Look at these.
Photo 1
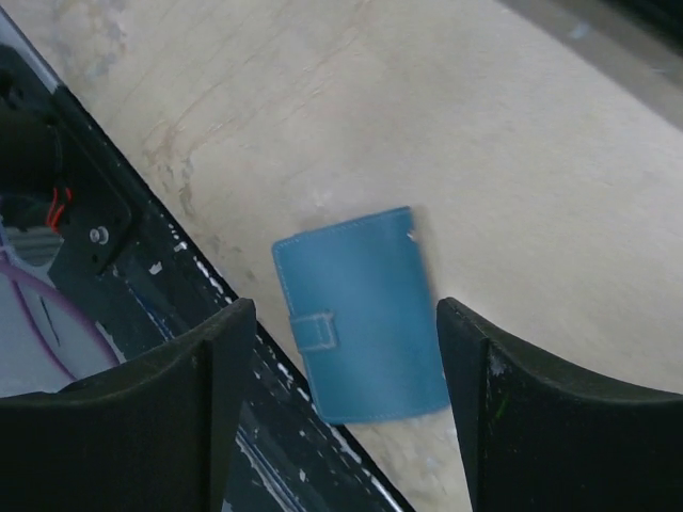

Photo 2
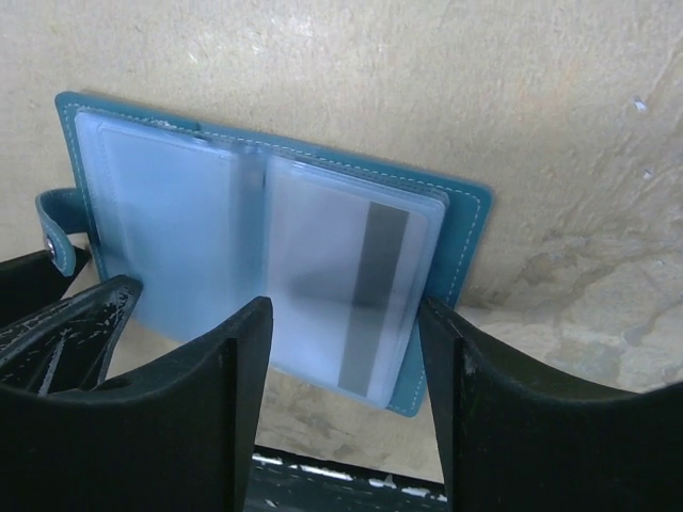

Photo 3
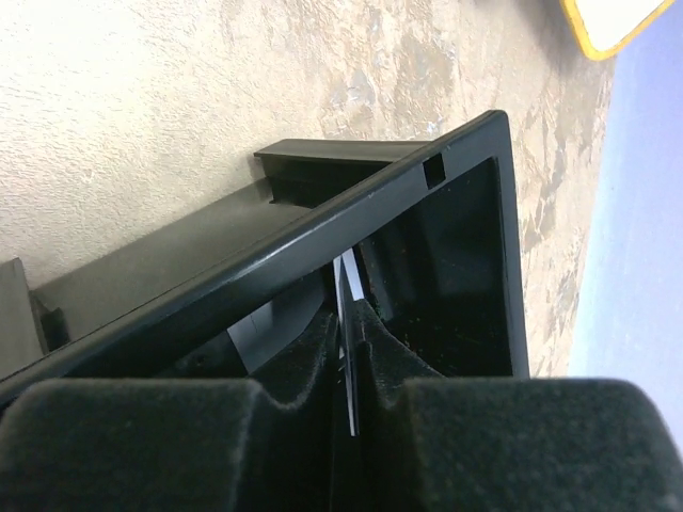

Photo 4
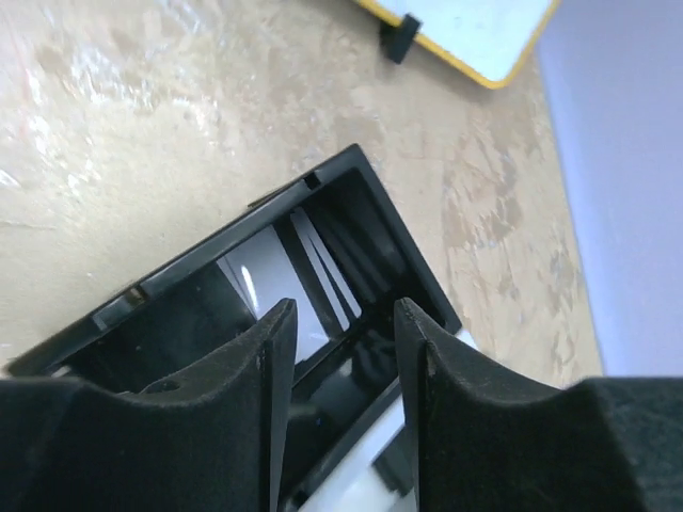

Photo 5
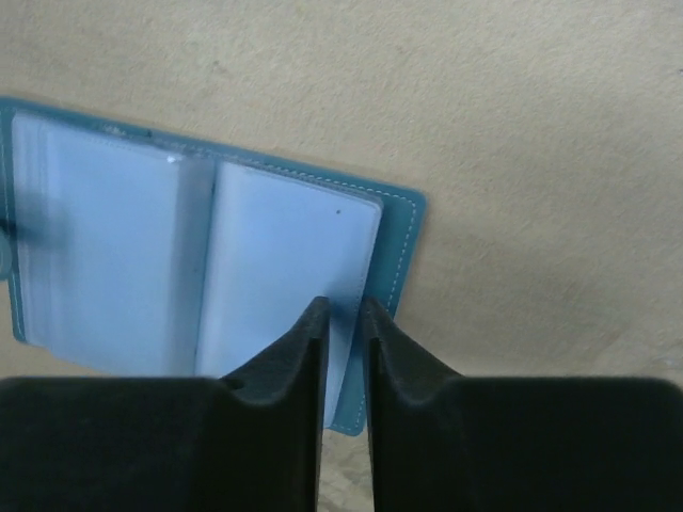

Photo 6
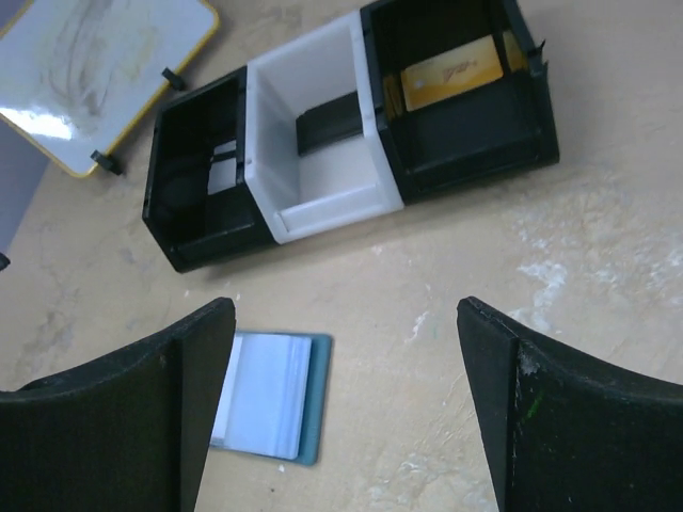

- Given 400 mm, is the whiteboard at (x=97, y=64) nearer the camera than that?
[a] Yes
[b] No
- b
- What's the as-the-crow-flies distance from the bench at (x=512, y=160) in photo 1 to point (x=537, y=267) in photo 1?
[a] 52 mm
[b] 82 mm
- a
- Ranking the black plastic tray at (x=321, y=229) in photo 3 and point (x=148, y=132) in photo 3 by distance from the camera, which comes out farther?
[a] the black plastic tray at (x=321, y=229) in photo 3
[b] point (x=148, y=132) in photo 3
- b
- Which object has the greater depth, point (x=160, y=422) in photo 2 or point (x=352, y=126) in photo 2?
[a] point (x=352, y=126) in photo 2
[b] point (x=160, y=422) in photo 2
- a
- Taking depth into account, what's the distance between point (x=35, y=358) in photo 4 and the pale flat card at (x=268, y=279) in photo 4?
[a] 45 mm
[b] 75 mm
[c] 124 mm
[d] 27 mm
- c
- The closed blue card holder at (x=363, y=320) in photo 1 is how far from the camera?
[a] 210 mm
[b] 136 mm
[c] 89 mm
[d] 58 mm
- a
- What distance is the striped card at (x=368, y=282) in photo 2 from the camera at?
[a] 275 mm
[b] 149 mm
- b
